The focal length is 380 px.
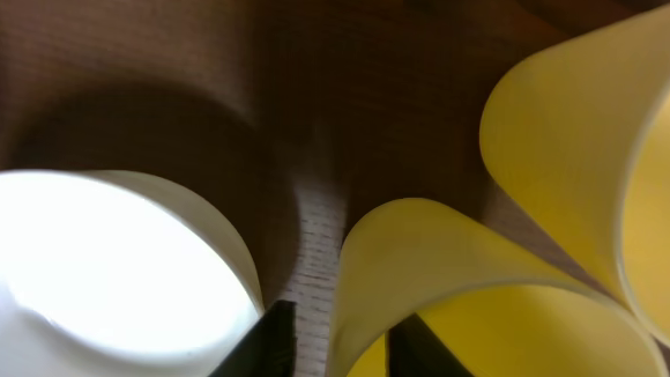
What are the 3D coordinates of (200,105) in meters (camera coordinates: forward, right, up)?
(0.139, -0.050, 0.031)

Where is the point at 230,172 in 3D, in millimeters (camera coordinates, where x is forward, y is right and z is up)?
(146, -41, 6)

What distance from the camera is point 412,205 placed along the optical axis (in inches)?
5.50

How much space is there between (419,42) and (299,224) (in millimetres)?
83

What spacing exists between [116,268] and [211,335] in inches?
1.93

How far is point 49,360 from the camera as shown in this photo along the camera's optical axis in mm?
152

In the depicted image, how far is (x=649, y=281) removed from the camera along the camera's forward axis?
94 millimetres

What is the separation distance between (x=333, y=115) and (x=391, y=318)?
0.087 m

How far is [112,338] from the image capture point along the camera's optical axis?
16.1cm

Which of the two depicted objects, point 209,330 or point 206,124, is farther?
point 209,330

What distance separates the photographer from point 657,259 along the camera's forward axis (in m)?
0.100

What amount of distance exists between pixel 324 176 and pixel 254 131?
0.032 metres

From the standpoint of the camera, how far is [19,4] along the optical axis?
4.96 inches

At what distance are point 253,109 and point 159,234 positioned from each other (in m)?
0.063

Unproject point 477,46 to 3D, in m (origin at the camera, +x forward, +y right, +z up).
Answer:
(0.137, 0.052, 0.052)

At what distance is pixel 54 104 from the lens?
13.6 cm

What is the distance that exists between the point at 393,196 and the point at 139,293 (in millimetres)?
113

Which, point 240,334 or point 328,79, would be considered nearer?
point 328,79

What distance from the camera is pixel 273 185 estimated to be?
0.486 feet

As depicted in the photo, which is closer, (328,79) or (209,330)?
(328,79)

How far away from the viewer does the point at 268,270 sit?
158 millimetres
